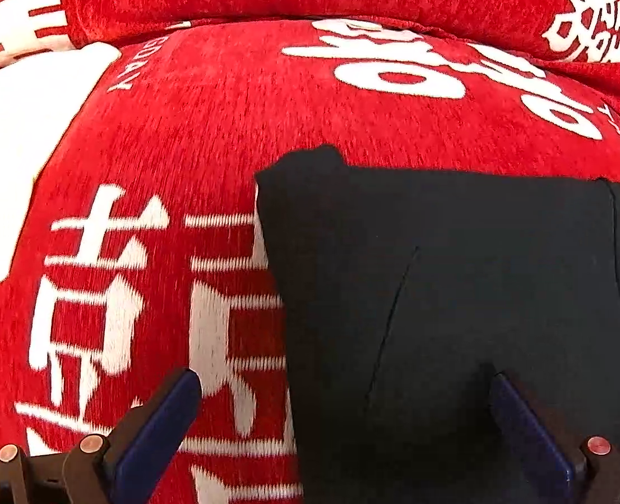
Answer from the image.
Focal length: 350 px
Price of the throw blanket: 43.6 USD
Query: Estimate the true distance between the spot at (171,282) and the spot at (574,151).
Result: about 35 cm
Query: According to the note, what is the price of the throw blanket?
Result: 43.6 USD
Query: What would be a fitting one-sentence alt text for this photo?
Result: A gripper hovers over a folded black cloth lying on red fabric with white characters.
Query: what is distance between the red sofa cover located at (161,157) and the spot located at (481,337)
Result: about 21 cm
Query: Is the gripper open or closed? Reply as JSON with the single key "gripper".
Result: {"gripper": "open"}
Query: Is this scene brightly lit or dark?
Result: Brightly lit
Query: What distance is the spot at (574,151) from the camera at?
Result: about 25 cm
